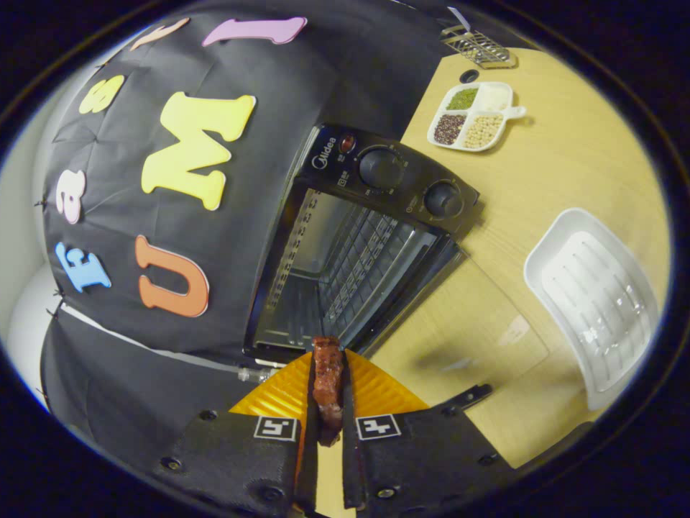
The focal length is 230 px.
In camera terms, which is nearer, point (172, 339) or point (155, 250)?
point (155, 250)

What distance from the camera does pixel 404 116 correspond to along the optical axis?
48.5 cm

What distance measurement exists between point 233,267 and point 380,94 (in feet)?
2.349

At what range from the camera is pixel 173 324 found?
0.701 metres

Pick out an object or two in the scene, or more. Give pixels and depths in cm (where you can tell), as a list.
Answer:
- metal wire rack [478, 47]
- table [546, 180]
- black toaster oven [359, 244]: 39.1 cm
- white ribbed tray [596, 295]

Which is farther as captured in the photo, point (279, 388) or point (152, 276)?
point (152, 276)

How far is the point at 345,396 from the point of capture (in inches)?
3.32

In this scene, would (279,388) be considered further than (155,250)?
No

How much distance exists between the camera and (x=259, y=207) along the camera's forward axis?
1.903 feet

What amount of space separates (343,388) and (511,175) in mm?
285

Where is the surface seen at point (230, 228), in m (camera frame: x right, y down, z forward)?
(-0.323, -0.101, 0.594)

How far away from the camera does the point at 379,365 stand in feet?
1.039

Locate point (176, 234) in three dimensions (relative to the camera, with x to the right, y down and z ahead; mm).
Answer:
(-514, -88, 569)

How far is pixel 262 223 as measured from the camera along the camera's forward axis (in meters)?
0.602

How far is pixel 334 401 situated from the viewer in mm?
82

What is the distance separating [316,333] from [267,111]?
0.600 meters

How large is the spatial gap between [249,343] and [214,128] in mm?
602

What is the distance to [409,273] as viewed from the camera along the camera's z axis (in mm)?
275
